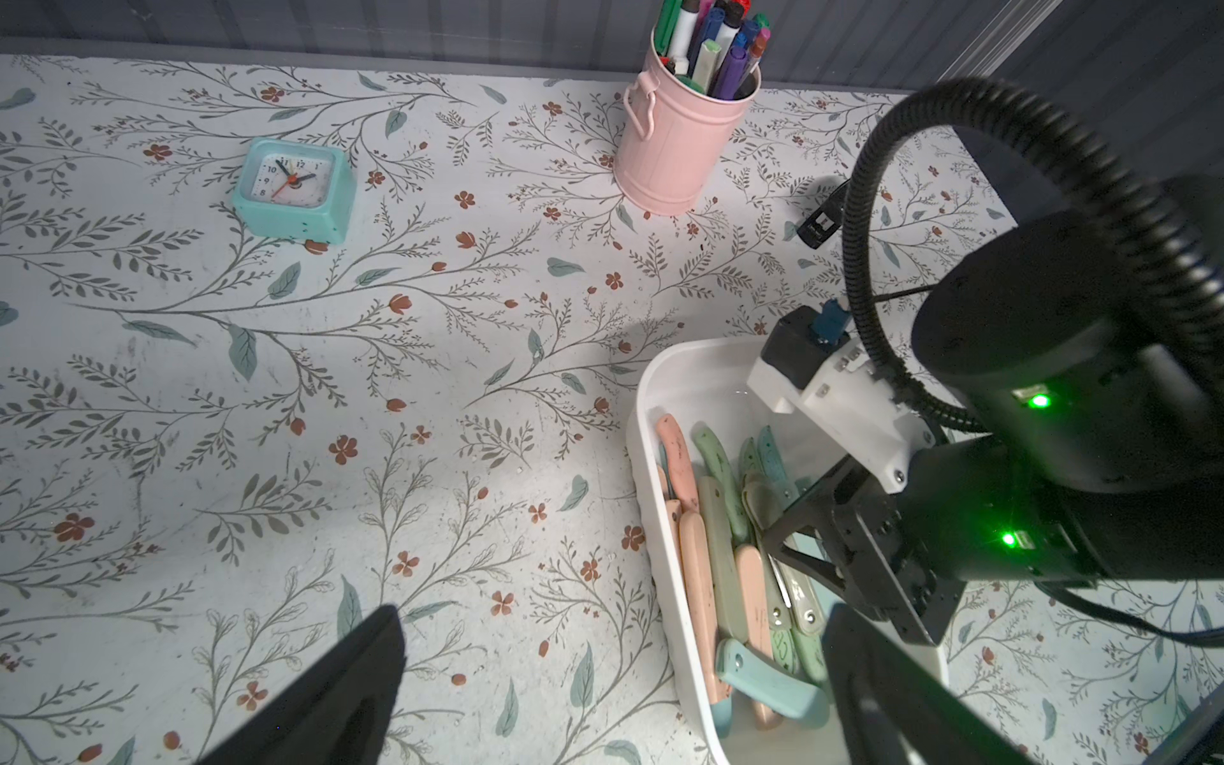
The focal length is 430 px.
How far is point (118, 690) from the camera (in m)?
0.209
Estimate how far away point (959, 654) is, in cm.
32.9
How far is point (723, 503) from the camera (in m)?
0.306
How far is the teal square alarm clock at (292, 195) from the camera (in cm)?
30.3
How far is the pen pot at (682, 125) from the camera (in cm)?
36.0
